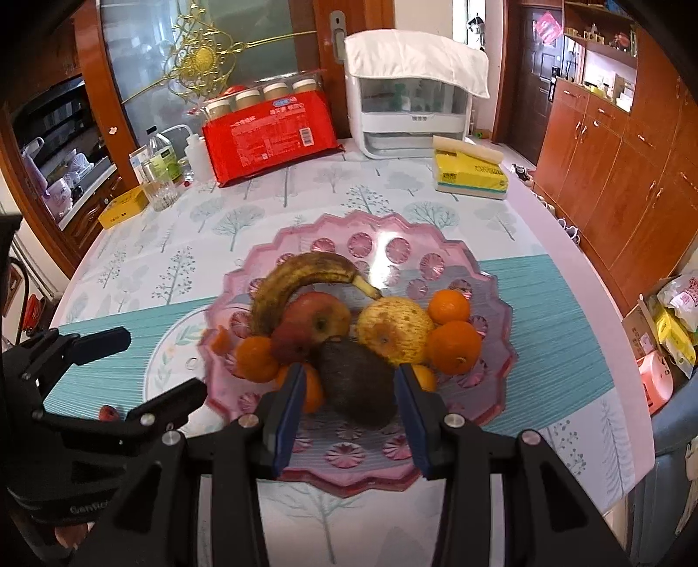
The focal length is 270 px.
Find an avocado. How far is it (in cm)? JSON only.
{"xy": [358, 384], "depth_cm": 18.2}
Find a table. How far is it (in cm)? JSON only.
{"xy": [541, 303], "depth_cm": 28.1}
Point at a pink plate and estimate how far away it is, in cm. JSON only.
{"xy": [493, 392], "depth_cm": 16.8}
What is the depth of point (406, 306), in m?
0.221
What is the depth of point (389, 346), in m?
0.214
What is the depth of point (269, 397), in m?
0.093
